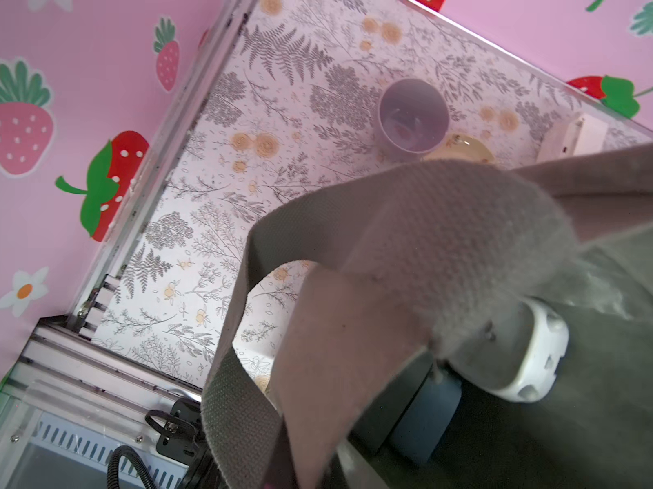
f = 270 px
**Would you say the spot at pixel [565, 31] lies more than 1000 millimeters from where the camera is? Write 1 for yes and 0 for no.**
0

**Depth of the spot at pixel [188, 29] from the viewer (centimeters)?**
45.0 centimeters

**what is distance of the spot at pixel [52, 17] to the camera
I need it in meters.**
0.267 meters

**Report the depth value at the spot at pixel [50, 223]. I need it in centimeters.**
32.4 centimeters

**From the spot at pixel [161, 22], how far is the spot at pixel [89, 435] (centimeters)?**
56.0 centimeters

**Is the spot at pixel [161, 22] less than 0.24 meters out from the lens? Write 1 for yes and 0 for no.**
0

